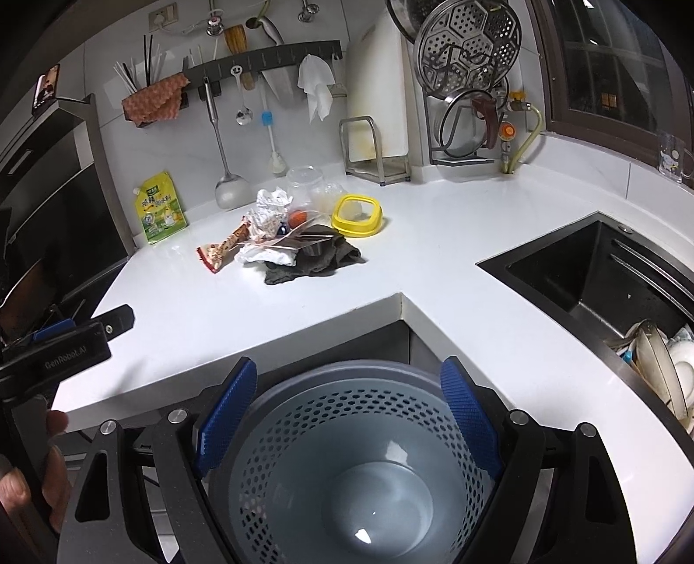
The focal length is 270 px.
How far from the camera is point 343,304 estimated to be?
0.251m

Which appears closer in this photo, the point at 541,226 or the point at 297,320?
the point at 297,320

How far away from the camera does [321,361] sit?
0.272 m

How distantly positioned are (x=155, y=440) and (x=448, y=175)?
0.676 meters

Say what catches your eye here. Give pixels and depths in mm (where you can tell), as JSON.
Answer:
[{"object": "grey perforated bin", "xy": [347, 469], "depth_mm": 353}, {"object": "black sink", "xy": [610, 282]}, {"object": "lid rack", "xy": [464, 162], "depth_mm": 513}]

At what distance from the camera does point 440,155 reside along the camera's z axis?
548mm

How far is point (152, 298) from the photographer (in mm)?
333

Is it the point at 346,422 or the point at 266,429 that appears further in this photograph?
the point at 346,422

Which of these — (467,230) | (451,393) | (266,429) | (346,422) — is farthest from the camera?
(467,230)

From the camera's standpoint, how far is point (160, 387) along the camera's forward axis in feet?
0.653

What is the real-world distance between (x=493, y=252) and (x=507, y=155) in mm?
498

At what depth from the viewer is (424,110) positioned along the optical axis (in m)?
0.493

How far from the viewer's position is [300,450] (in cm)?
29.4

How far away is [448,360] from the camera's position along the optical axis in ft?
0.353

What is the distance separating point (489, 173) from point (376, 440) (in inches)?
26.67

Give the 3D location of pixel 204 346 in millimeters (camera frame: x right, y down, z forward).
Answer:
(-139, 61, 229)

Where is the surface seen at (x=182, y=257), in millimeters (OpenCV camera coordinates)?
(-311, -49, 441)

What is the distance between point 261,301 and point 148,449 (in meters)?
0.225
